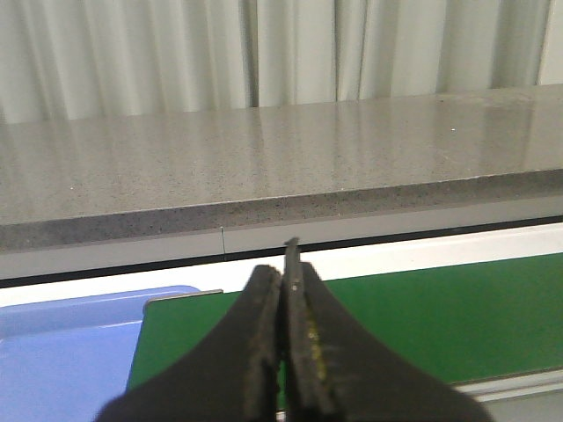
For the spot at pixel (141, 50) and the spot at pixel (412, 149), whose distance to the camera is larger?
a. the spot at pixel (412, 149)
b. the spot at pixel (141, 50)
b.
Tell me: the spot at pixel (405, 316) or the spot at pixel (499, 32), which is nearer the camera?
a. the spot at pixel (499, 32)
b. the spot at pixel (405, 316)
b.
Range to the spot at pixel (489, 141)?
a. 80 centimetres
b. 44 centimetres
c. 24 centimetres
d. 14 centimetres
a.
Please report the distance between the lens and the spot at pixel (197, 55).
a. 198 centimetres
b. 111 centimetres
b.
distance from camera to the spot at pixel (186, 319)?
a. 101 centimetres
b. 41 centimetres
c. 26 centimetres
d. 64 centimetres
b.
Distance from the spot at pixel (489, 141) to the spot at pixel (197, 55)?
a. 72 centimetres
b. 33 centimetres
a.
